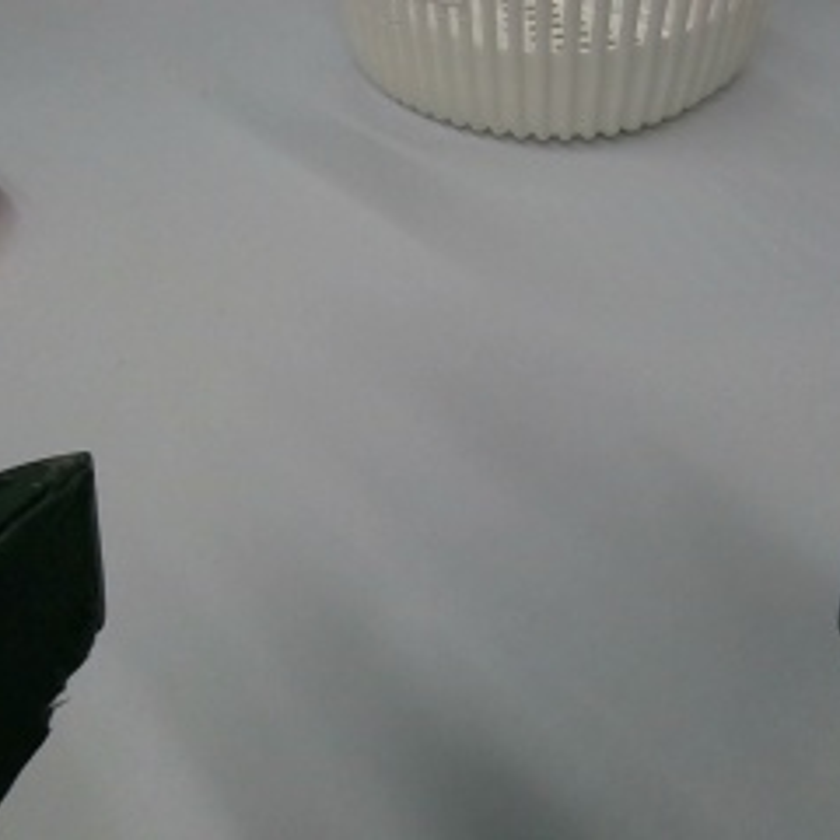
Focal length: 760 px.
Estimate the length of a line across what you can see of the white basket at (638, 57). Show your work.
Actual size ≈ 12.3 cm
Edges: (365, 70), (736, 70)
Apparent size = 736 − 365 = 371 px
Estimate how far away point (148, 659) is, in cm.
16.0
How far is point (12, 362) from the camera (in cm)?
22.0
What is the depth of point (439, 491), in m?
0.175
